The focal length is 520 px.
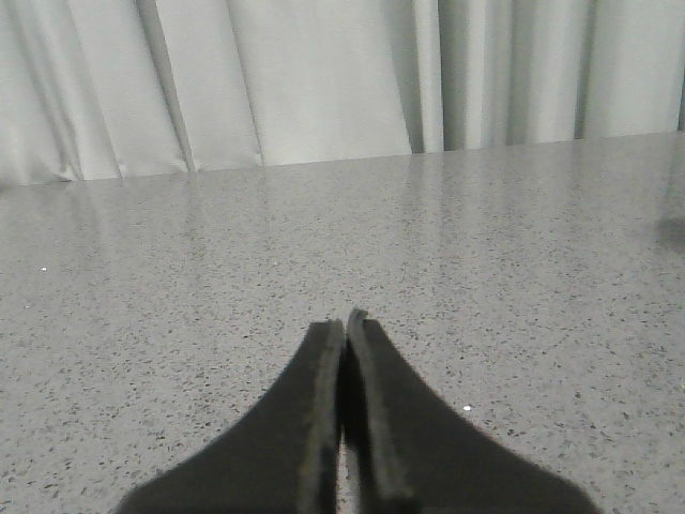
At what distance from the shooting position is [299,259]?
39.8 centimetres

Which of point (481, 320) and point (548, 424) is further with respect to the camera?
point (481, 320)

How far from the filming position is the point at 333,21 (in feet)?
2.034

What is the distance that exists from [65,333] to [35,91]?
0.444 m

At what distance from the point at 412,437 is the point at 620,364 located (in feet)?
0.733

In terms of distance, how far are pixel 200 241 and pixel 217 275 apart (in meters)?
0.078

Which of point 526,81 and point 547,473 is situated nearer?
point 547,473

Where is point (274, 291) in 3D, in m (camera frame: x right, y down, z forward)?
(-0.046, 0.039, 0.351)

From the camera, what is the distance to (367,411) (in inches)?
3.23

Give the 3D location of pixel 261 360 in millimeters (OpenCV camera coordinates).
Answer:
(-43, 67, 278)

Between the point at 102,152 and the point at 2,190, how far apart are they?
0.440 feet

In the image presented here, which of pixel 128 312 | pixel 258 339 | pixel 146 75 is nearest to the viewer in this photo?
pixel 258 339

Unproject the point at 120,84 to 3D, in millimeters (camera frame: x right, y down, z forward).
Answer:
(-267, -178, 633)

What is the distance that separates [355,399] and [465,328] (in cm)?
20.9

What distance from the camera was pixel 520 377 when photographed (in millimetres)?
250

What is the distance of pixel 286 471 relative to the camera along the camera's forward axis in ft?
0.205

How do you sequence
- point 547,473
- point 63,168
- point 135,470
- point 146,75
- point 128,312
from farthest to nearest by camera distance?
point 63,168 → point 146,75 → point 128,312 → point 135,470 → point 547,473

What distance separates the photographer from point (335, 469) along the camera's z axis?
0.279 ft

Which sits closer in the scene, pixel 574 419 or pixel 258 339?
pixel 574 419

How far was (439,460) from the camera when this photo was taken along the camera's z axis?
0.065 meters

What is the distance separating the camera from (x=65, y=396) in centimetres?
26.2

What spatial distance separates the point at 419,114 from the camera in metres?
0.687

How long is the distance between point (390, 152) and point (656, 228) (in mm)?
351
